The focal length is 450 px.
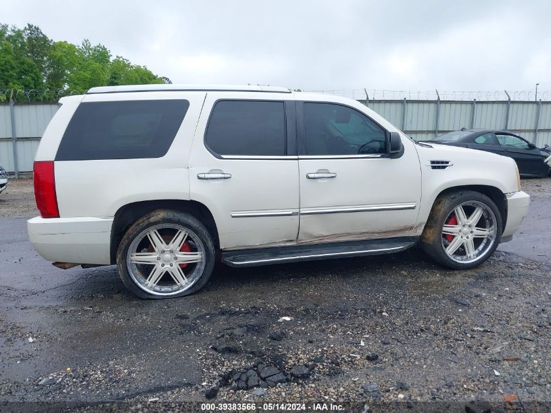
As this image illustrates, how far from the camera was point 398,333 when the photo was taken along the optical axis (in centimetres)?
342

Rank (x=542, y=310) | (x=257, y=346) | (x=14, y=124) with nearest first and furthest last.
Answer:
(x=257, y=346), (x=542, y=310), (x=14, y=124)

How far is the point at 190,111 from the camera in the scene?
13.6 ft

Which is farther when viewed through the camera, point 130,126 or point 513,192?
point 513,192

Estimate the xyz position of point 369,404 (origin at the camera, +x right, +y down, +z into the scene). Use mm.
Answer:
(540, 1132, 2568)

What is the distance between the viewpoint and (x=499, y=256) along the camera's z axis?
216 inches

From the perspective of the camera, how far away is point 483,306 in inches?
154

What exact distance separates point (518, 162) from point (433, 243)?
1089 centimetres

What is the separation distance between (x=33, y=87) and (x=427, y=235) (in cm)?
6128

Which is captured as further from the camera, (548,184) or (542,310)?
(548,184)

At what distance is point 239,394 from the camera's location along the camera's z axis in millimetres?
2666

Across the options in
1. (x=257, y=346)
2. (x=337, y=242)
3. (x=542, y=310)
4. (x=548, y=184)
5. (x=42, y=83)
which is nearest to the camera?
(x=257, y=346)

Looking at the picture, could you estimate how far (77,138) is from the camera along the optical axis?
3.93 metres

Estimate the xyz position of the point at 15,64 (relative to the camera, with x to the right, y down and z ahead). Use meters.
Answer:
(-31.06, -16.99, 53.58)

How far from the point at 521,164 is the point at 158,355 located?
13.8 meters

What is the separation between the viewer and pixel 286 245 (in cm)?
444

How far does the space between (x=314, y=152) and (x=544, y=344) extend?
2.45 metres

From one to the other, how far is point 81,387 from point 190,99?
2.59 meters

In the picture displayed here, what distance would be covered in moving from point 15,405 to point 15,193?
11421mm

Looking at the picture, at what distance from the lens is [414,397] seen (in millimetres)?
2626

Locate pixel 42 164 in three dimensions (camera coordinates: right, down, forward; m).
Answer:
(-1.99, -0.36, 3.83)

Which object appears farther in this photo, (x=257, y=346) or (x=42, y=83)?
(x=42, y=83)

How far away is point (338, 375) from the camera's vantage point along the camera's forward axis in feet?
9.35
